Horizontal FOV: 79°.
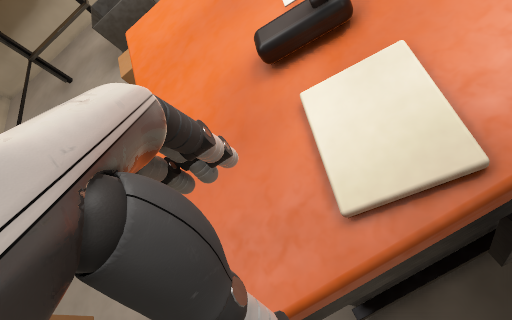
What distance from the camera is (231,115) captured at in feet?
1.947

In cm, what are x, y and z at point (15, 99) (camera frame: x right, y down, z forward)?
(-322.5, -81.1, 419.8)

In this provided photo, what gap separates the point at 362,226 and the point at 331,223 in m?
0.039

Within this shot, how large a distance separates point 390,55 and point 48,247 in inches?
18.82

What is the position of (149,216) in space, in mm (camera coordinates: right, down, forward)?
(-34, 18, 99)

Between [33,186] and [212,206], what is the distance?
0.449 m

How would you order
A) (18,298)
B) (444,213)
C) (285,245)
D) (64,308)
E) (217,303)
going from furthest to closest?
(64,308)
(285,245)
(444,213)
(217,303)
(18,298)

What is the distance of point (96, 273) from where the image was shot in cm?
9.5

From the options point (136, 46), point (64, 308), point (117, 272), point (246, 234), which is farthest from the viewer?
point (64, 308)

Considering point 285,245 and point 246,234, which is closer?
point 285,245

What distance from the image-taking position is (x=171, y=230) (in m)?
0.103

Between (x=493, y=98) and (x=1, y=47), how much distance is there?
4.995 meters

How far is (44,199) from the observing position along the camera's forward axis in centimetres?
7.9

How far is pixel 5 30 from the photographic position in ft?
12.152

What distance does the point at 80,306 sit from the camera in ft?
6.067

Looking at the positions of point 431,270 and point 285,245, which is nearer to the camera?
point 285,245

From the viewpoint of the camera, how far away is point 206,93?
66.3 cm

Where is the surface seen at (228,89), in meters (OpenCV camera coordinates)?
(-0.055, -0.142, 0.631)

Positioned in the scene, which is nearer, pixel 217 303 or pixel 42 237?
pixel 42 237

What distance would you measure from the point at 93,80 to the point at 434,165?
3.448 meters

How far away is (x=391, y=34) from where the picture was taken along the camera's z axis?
0.486m

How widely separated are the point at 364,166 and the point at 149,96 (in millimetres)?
311

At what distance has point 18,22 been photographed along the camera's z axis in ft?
12.118
